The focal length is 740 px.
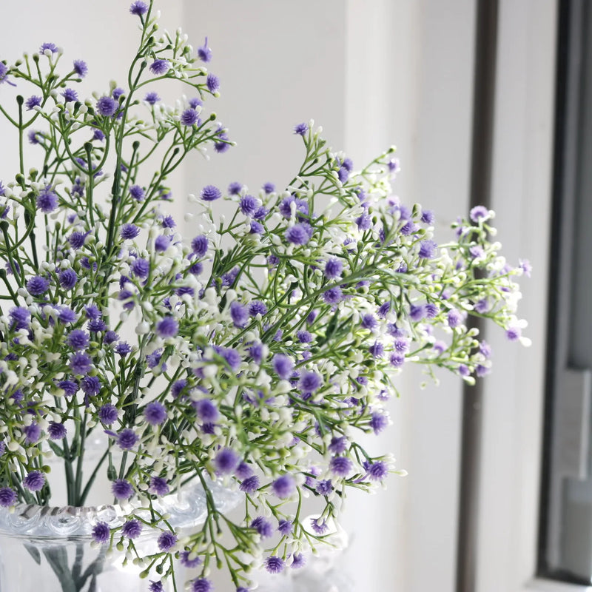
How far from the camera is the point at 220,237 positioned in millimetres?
533

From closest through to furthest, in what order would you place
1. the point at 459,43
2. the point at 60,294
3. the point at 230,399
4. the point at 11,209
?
1. the point at 230,399
2. the point at 60,294
3. the point at 11,209
4. the point at 459,43

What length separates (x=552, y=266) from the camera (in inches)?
38.3

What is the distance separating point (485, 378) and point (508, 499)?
0.16 m

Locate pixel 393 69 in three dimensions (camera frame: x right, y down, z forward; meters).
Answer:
(0.12, -0.28, 0.93)

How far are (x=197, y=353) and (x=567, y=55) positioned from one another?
702 mm

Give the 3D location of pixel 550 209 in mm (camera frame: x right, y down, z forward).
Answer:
(332, -113, 967)

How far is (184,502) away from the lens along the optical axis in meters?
0.57

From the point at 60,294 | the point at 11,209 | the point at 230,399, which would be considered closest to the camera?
the point at 230,399

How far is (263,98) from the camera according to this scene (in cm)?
91

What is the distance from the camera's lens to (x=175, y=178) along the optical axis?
0.98 metres

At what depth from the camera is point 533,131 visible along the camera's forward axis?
0.94 metres

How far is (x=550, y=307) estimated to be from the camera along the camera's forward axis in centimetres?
97

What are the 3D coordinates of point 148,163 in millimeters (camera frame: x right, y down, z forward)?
(-189, -170, 951)

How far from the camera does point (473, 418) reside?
39.4 inches

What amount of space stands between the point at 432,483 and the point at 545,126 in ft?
1.61

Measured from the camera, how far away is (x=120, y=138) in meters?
0.53

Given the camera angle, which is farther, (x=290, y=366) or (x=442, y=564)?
(x=442, y=564)

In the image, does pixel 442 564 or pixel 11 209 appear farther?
pixel 442 564

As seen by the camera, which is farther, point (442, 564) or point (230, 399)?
point (442, 564)

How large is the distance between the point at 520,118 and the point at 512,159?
0.05 meters

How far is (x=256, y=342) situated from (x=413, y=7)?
2.15 ft

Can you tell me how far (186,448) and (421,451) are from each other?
0.59 meters
